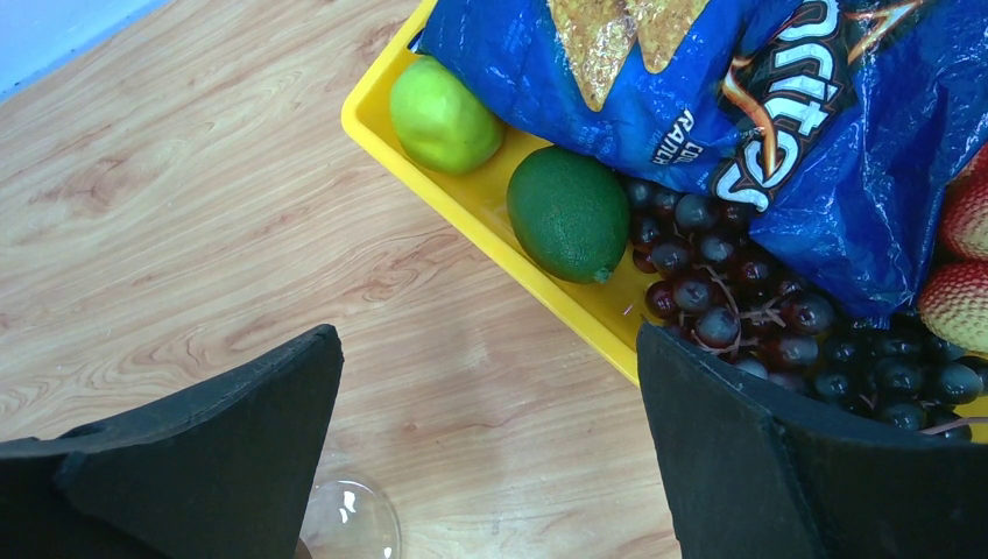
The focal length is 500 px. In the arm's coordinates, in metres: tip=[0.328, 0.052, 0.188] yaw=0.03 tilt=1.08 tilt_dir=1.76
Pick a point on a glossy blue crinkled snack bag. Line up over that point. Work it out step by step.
Glossy blue crinkled snack bag: at (816, 175)
Spot straight below the gripper: (568, 353)
Gap right in the image ≈ 0.123 m
Gap up in the image ≈ 0.070 m
Image right, in the arm's axes = (cos(yaw), sin(yaw)) = (cos(0.03), sin(0.03)) = (1.000, 0.030)
Image up, in the arm's axes = (-sin(yaw), cos(yaw)) = (-0.030, 1.000)
Move = gap right × image right + gap up × image up = 0.123 × (1.000, 0.030) + 0.070 × (-0.030, 1.000) = (0.121, 0.074) m
New position = tip + move = (0.328, 0.052) + (0.121, 0.074) = (0.449, 0.126) m
Distance to move = √(0.121² + 0.074²) = 0.142 m
Lined up already (within 0.02 m)? 0.142 ≥ 0.02, so no
